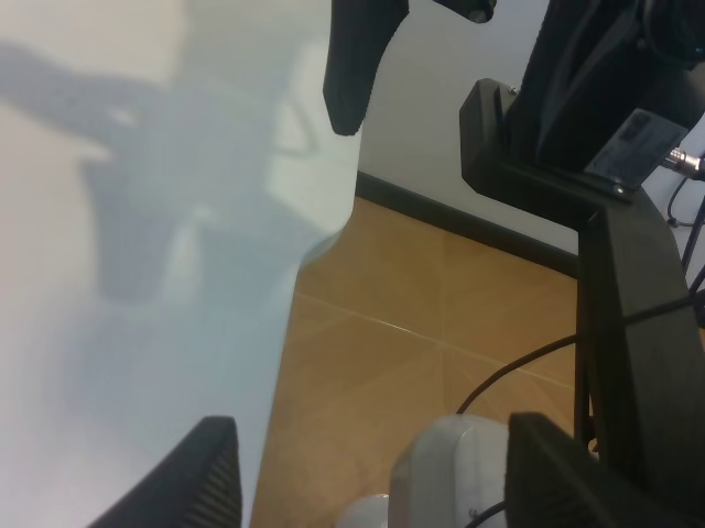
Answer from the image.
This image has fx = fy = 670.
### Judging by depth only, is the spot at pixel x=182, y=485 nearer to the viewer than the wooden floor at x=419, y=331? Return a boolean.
true

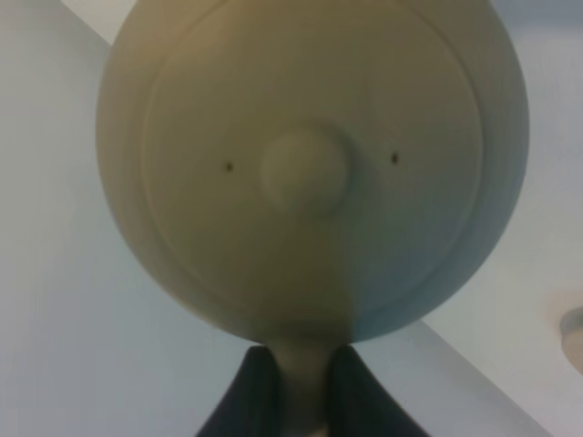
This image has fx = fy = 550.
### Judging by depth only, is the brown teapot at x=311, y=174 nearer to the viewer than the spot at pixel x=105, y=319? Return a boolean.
true

